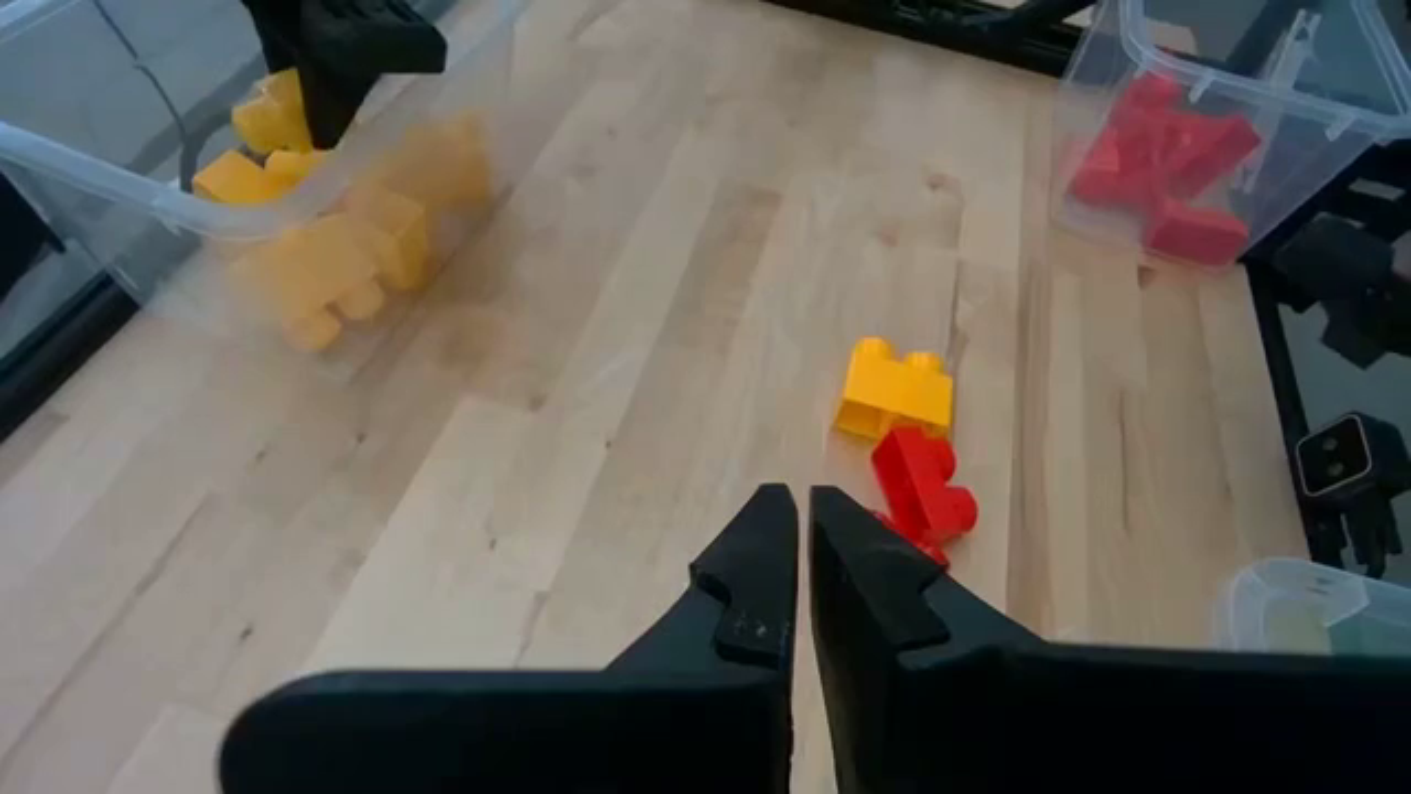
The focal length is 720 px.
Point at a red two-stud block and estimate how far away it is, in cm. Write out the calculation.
Pixel: (933, 508)
Edges: (895, 431), (945, 542)
Span in the image = √((945 - 895)² + (542 - 431)²) = 122 px
True span ≈ 6.6 cm
Distance = focal length · true span / span in the image = 720 · 6.6 / 122 = 39.0 cm
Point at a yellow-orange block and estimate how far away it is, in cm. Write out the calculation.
Pixel: (898, 393)
Edges: (847, 381), (952, 408)
Span in the image = √((952 - 847)² + (408 - 381)²) = 108 px
True span ≈ 6.4 cm
Distance = focal length · true span / span in the image = 720 · 6.4 / 108 = 42.7 cm
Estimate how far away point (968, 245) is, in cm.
55.1
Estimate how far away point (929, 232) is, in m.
0.55
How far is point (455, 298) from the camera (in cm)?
46.7
